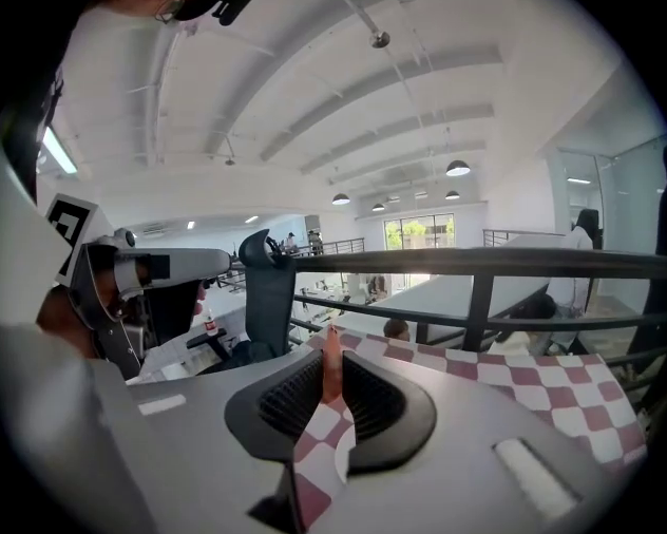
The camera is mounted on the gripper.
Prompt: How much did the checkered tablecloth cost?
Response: I can't tell what the checkered tablecloth cost from a photo.

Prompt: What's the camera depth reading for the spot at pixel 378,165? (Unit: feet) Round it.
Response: roughly 14 ft

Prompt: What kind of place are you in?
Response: I'm in a bright indoor space with a high white ceiling, hanging lamps and dark railings.

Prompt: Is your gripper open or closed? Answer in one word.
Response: Open

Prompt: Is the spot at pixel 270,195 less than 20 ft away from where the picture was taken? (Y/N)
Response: Y

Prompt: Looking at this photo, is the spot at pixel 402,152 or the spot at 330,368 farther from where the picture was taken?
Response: the spot at pixel 402,152

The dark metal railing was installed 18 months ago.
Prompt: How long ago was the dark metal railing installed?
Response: The dark metal railing was installed 18 months ago.

